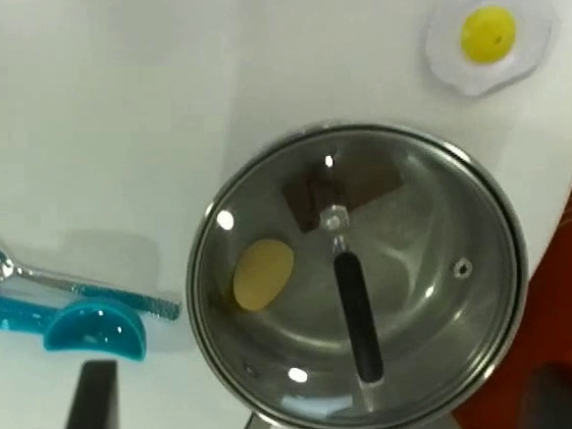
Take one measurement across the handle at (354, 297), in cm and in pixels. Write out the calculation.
Physical size ≈ 7.9 cm
Edge pixels: (344, 251), (373, 382)
Apparent size = √((373 − 344)² + (382 − 251)²) = 134 px
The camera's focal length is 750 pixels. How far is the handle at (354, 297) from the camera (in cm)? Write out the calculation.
Depth = focal length × physical size ÷ apparent size = 750 × 7.9 ÷ 134 = 44.2 cm
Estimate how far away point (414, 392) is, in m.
0.434
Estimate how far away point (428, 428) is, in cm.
68.5
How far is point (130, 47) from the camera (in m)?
0.460
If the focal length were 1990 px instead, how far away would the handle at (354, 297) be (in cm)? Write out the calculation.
Depth = focal length × physical size ÷ apparent size = 1990 × 7.9 ÷ 134 = 117.3 cm
